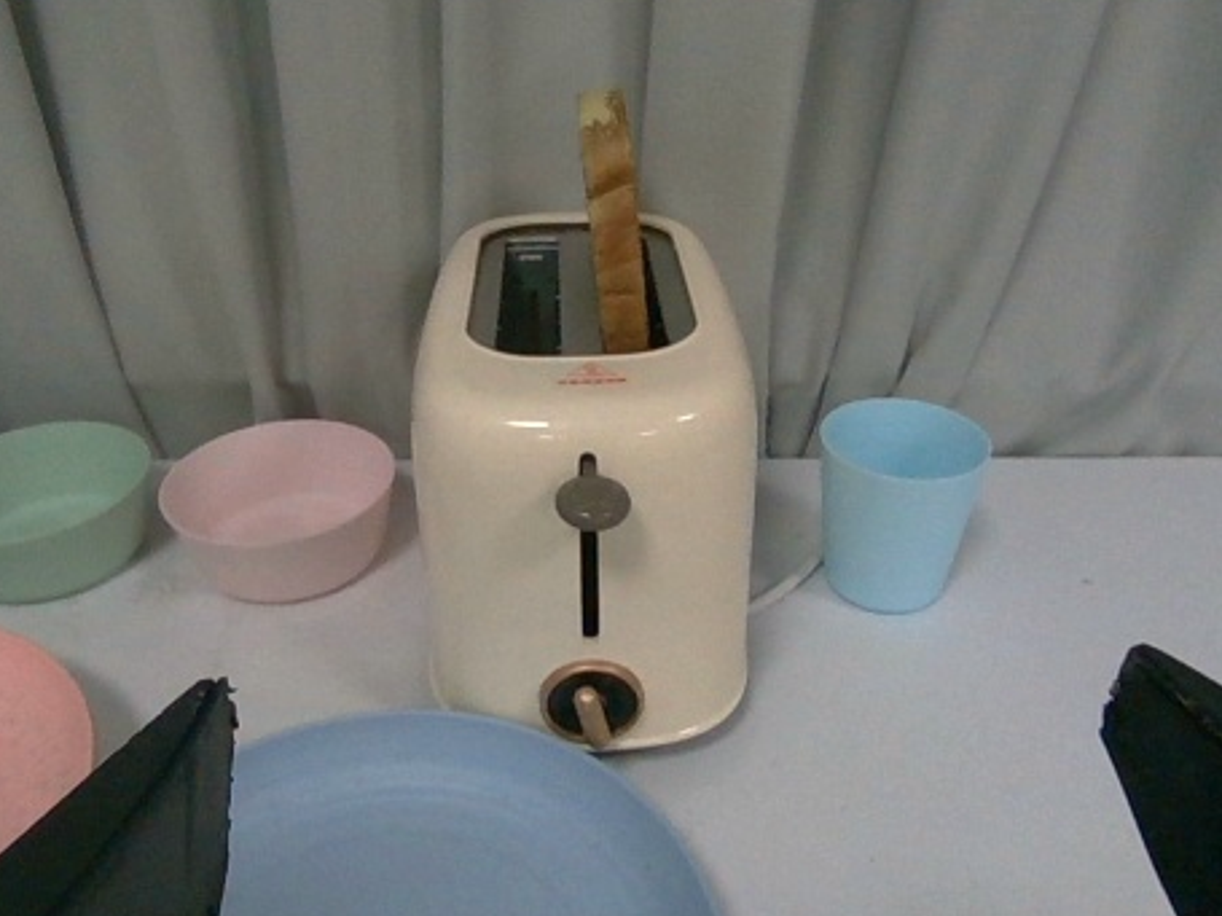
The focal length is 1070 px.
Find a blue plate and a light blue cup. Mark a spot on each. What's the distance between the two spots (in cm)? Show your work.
Blue plate: pixel (460, 901), depth ~ 37.2 cm
Light blue cup: pixel (911, 519), depth ~ 47.4 cm
Offset in the image plane ~ 23.0 cm
Depth offset = 47.4 - 37.2 = 10.2 cm
Straight-line distance = sqrt(offset in the image plane**2 + depth offset**2) = sqrt(23.0**2 + 10.2**2) = 25.2 cm
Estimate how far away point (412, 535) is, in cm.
56.6
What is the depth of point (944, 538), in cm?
48.4
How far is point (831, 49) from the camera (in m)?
0.489
